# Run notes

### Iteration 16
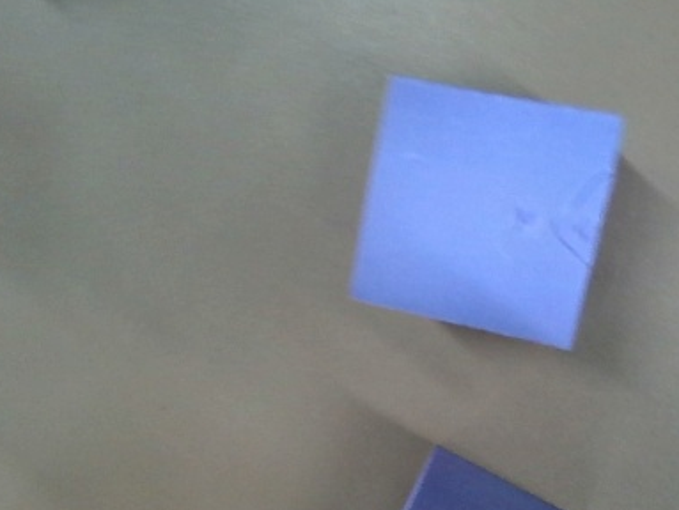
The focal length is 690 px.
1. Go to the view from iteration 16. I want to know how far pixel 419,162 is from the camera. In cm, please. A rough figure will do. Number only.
18

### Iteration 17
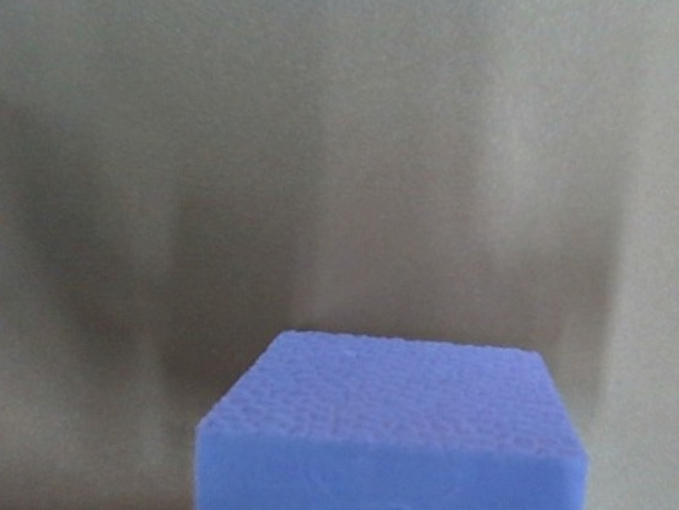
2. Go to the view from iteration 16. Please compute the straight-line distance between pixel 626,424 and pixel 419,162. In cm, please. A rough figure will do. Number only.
12
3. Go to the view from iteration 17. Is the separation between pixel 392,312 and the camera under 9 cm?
no
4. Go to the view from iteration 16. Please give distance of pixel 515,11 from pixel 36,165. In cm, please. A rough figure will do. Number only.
19
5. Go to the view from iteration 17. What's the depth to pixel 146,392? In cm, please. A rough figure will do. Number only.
17
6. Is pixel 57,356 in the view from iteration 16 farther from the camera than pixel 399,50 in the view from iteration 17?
yes
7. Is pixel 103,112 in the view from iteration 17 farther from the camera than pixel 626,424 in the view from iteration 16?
no
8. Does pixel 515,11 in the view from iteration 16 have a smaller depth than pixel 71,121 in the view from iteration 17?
no
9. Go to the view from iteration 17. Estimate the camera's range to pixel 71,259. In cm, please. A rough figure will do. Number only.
16
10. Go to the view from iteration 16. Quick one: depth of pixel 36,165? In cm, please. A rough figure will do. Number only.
28
